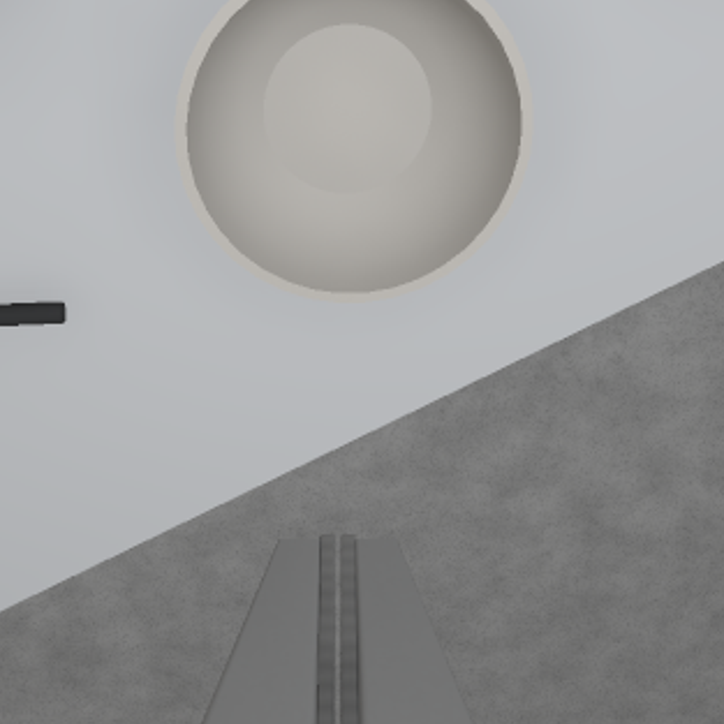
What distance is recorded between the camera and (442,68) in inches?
9.78

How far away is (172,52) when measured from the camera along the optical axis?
0.810 feet

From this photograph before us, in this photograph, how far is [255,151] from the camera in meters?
0.256

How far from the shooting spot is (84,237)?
0.890 ft

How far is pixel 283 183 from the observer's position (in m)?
0.262

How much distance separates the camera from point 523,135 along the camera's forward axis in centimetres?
23.4

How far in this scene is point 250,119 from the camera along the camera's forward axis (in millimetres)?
252
